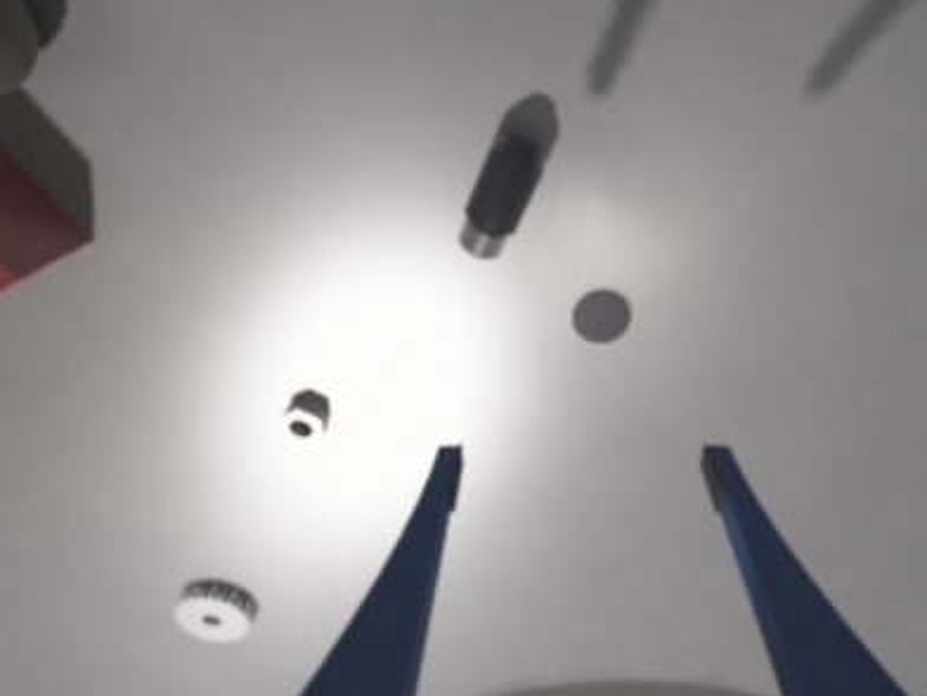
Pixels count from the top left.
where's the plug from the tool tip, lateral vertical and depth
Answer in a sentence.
The arm brings its fingertips to the plug by translating the gripper 26 mm left, 51 mm up and 78 mm forward.
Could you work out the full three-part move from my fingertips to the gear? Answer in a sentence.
I can touch the gear with my fingertips by moving 212 mm left, 207 mm down and 96 mm forward.
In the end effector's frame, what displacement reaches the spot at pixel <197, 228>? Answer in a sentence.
Getting the fingertips onto the spot at pixel <197, 228> requires moving 151 mm left, 32 mm up and 99 mm forward.
